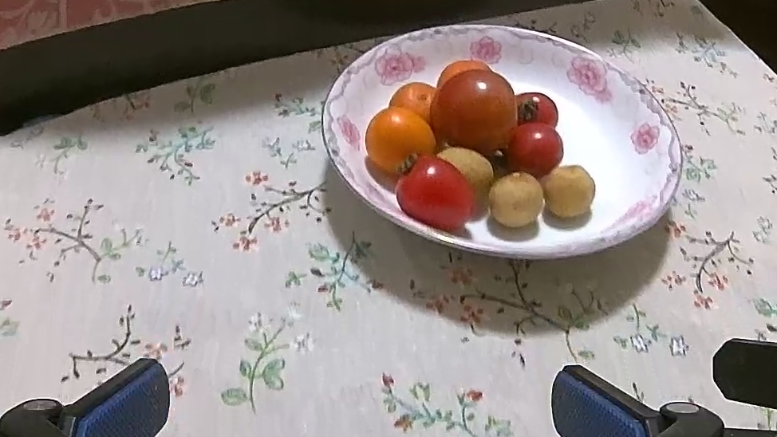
How wide is the fruit at x=478, y=143 from the gripper's point of view?
1. 22 mm 2. 40 mm
Answer:
2
The flowered plate at x=629, y=91 — depth?
1. 475 mm 2. 302 mm
Answer:
2
what's the real distance the fruit at x=478, y=143 to the tablecloth at x=46, y=268
1. 217 mm 2. 343 mm
Answer:
1
How far is the tablecloth at x=46, y=268 from me, looking through this camera?
1. 264 mm 2. 122 mm 3. 26 mm 4. 56 mm
Answer:
1
